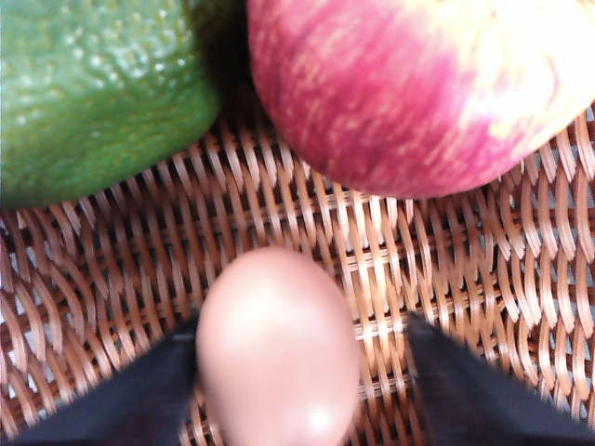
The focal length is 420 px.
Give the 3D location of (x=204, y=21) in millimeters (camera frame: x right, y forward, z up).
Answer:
(-21, 85, 40)

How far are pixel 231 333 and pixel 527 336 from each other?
93 mm

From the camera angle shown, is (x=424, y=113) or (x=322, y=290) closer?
(x=424, y=113)

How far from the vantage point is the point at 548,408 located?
0.076 m

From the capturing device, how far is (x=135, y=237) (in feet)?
0.429

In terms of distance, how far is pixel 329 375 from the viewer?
9.7cm

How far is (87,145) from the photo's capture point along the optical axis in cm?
8.6

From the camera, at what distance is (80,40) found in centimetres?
7.3

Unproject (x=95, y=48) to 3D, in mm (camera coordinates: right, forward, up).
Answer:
(-38, 75, 31)

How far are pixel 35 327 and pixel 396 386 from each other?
0.109 metres

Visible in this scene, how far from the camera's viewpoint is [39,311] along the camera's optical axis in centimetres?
11.9

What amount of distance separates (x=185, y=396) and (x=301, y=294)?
37mm

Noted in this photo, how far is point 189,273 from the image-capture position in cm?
13.4

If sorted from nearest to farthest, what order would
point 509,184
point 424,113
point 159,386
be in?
1. point 424,113
2. point 159,386
3. point 509,184

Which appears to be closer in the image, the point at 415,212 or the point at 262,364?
the point at 262,364

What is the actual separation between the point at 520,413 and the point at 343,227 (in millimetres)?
70

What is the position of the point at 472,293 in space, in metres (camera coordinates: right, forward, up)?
(0.052, 0.136, -0.023)

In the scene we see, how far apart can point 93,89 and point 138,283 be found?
0.236 feet

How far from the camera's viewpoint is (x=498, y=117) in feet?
0.202

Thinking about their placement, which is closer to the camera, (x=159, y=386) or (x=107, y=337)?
(x=159, y=386)

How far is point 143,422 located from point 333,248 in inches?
2.86

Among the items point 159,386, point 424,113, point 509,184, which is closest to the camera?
point 424,113

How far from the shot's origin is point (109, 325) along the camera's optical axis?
0.438 ft
